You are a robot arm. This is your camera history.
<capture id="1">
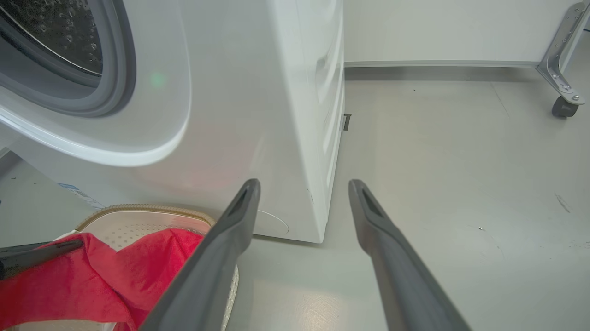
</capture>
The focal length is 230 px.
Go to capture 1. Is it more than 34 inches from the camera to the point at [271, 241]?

Nope

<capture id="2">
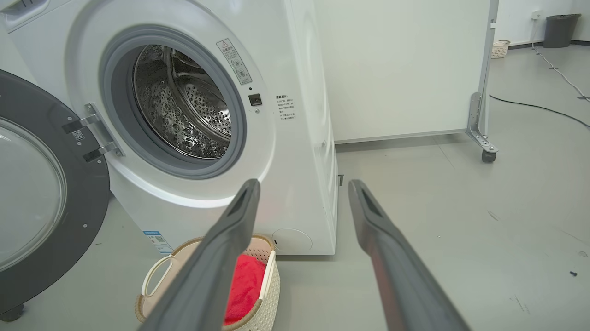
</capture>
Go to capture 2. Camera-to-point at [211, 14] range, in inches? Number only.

13.9

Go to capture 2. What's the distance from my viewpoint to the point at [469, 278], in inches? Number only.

19.7

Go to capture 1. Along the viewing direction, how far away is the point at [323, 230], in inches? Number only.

16.3

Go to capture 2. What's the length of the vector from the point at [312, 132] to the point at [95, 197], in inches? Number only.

19.7

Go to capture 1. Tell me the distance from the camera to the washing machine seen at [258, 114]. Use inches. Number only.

8.2

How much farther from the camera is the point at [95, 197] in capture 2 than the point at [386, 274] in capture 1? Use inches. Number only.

17.0

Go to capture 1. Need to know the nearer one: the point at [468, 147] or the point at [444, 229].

point at [444, 229]

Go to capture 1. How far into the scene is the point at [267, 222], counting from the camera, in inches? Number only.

15.0

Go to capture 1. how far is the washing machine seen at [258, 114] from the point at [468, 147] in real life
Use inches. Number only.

22.0

